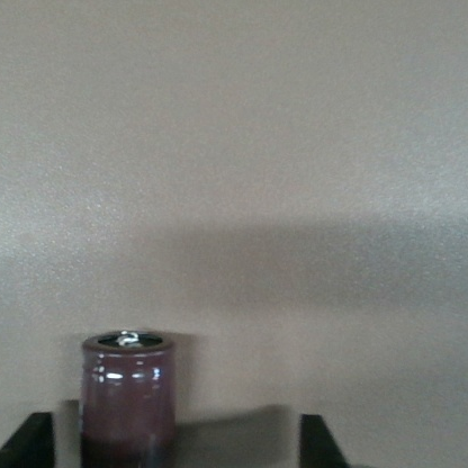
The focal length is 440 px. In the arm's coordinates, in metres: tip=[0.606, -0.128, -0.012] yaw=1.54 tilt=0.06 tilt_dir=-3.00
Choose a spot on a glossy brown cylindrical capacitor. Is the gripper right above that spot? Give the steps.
Glossy brown cylindrical capacitor: at (128, 368)
Where the gripper would land: (176, 439)
Offset right in the picture ≈ -0.011 m
Offset up in the picture ≈ 0.036 m
Picture right, in the arm's axes = (cos(yaw), sin(yaw)) = (cos(1.54), sin(1.54)) = (0.031, 1.000)
Picture up, in the arm's axes = (-sin(yaw), cos(yaw)) = (-1.000, 0.031)
Move = offset right · picture right + offset up · picture up = -0.011 · (0.031, 1.000) + 0.036 · (-1.000, 0.031) = (-0.036, -0.010) m
New position = tip + move = (0.606, -0.128) + (-0.036, -0.010) = (0.570, -0.138) m
Length of the move = √((-0.036)² + (-0.010)²) = 0.037 m
Lined up (within 0.02 m)? 0.037 ≥ 0.02, so no
